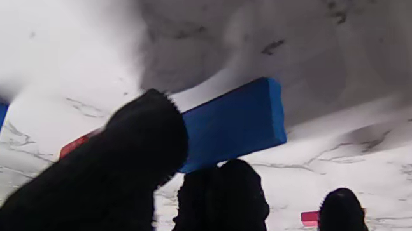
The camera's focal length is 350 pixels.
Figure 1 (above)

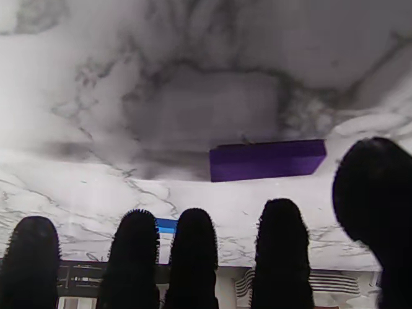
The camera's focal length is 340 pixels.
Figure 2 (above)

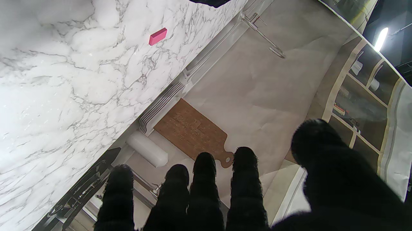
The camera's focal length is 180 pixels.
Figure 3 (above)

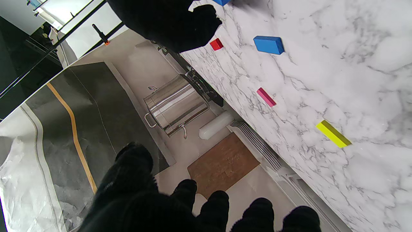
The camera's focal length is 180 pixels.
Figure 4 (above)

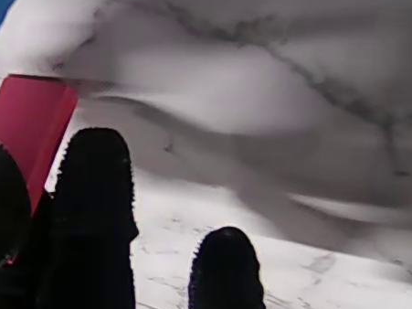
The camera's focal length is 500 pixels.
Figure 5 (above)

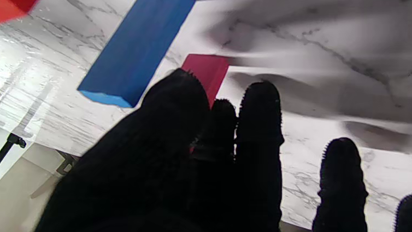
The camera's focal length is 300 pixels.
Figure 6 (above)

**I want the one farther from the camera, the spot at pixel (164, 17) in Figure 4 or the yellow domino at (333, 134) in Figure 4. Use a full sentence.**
Comparing the spot at pixel (164, 17) in Figure 4 with the yellow domino at (333, 134) in Figure 4, the object at greater depth is the yellow domino at (333, 134) in Figure 4.

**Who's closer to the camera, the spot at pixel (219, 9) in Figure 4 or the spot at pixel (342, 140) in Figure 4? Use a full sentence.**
Depth-wise, of the spot at pixel (219, 9) in Figure 4 and the spot at pixel (342, 140) in Figure 4, the nearer is the spot at pixel (342, 140) in Figure 4.

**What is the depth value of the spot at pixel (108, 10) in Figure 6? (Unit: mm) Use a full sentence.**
Looking through the camera, the spot at pixel (108, 10) in Figure 6 is about 130 mm away.

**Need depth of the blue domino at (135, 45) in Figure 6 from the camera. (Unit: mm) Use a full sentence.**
The blue domino at (135, 45) in Figure 6 sits 91 mm from the camera.

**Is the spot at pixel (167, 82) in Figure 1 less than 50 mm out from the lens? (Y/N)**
N

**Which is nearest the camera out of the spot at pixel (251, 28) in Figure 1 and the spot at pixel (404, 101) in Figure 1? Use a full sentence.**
Of the spot at pixel (251, 28) in Figure 1 and the spot at pixel (404, 101) in Figure 1, the one in front from the camera's view is the spot at pixel (251, 28) in Figure 1.

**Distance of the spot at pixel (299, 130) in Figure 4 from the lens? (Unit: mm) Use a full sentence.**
The distance between the lens and the spot at pixel (299, 130) in Figure 4 is 336 mm.

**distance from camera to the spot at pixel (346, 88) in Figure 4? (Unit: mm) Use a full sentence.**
The distance from the camera to the spot at pixel (346, 88) in Figure 4 is 174 mm.

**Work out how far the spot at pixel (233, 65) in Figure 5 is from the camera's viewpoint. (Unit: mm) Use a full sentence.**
The spot at pixel (233, 65) in Figure 5 is at a depth of 100 mm.

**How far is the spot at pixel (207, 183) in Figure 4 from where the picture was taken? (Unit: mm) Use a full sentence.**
In camera coordinates, the spot at pixel (207, 183) in Figure 4 has a depth of 674 mm.

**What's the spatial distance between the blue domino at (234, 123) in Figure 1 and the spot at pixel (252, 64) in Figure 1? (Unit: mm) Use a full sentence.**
The blue domino at (234, 123) in Figure 1 and the spot at pixel (252, 64) in Figure 1 are 21 mm apart.

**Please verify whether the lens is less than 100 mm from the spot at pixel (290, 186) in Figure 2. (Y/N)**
N

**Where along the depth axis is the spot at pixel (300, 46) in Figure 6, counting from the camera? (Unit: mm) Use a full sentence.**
The depth of the spot at pixel (300, 46) in Figure 6 is 99 mm.

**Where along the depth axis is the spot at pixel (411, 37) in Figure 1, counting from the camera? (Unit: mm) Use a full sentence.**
From the lens, the spot at pixel (411, 37) in Figure 1 is about 85 mm away.

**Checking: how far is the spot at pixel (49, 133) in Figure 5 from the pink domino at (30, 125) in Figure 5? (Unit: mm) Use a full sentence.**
The 3D distance between the spot at pixel (49, 133) in Figure 5 and the pink domino at (30, 125) in Figure 5 comes to 5 mm.

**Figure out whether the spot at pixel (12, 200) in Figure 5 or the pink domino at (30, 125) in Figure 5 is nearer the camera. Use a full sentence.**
Between the pink domino at (30, 125) in Figure 5 and the spot at pixel (12, 200) in Figure 5, the one that comes first in depth is the spot at pixel (12, 200) in Figure 5.

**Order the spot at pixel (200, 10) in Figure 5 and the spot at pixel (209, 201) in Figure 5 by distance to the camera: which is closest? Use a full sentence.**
Of the spot at pixel (209, 201) in Figure 5 and the spot at pixel (200, 10) in Figure 5, the one nearer the lens is the spot at pixel (200, 10) in Figure 5.

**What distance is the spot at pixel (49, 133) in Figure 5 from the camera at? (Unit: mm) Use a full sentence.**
The z-distance from the camera to the spot at pixel (49, 133) in Figure 5 is 111 mm.

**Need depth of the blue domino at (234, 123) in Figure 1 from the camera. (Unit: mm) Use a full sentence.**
The blue domino at (234, 123) in Figure 1 lies at roughly 110 mm from the camera.

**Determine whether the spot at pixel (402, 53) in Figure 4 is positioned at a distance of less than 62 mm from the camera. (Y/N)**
N

